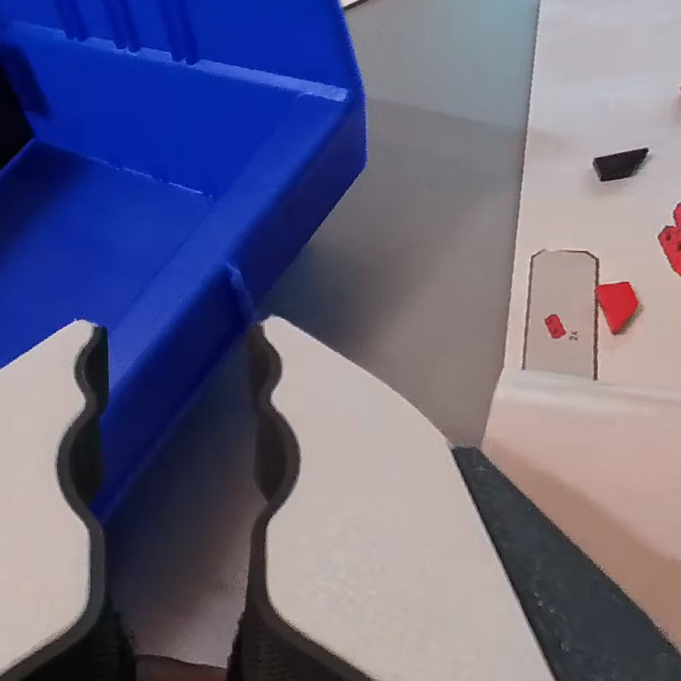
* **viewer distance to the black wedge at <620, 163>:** 9 in.
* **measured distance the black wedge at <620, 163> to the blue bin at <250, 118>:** 4 in.
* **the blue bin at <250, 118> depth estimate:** 8 in.
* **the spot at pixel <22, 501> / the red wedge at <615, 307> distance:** 7 in.
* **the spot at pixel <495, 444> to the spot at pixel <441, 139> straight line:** 5 in.
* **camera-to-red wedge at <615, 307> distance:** 8 in.
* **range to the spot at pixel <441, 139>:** 10 in.
